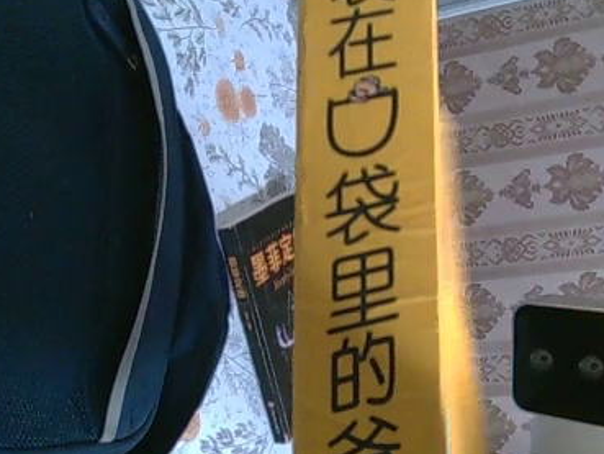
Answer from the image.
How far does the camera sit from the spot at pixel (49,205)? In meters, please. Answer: Around 0.257 meters.
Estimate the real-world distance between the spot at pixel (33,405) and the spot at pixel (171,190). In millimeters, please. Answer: Around 131 millimeters, point to point.
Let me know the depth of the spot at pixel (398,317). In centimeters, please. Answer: Approximately 5.9 centimeters.
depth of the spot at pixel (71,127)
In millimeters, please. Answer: Somewhere near 280 millimeters.
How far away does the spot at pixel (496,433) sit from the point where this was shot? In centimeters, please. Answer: 73.6 centimeters from the camera.
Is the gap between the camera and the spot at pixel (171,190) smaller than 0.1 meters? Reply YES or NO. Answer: NO
